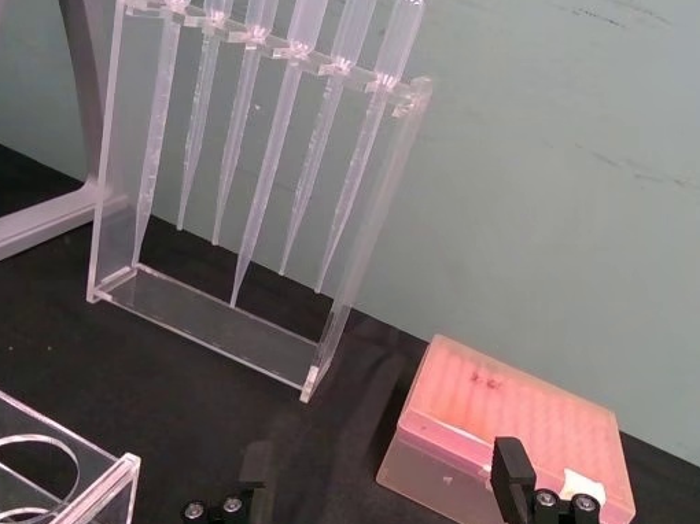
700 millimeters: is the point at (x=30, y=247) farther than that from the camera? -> No.
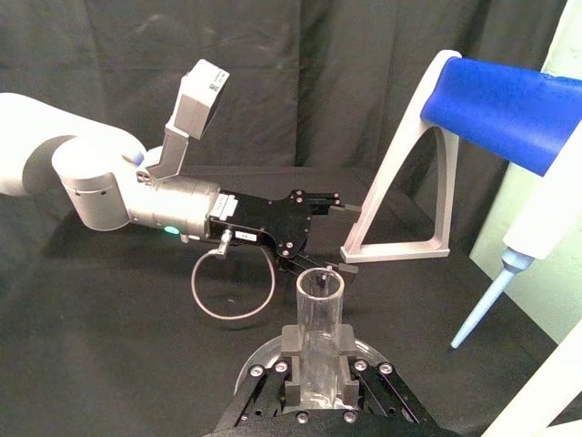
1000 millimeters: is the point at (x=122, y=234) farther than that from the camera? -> No.
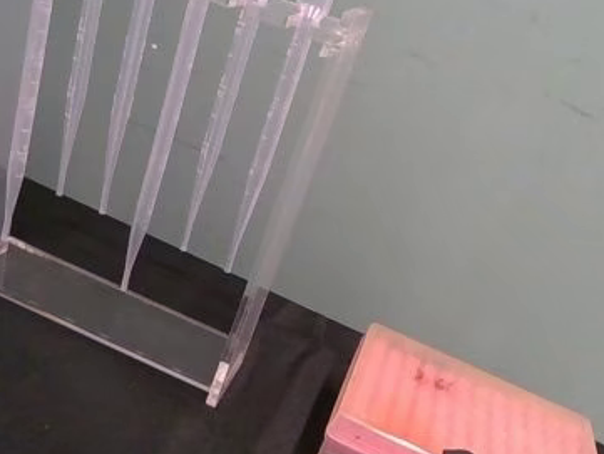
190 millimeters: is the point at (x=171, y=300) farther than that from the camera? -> Yes.
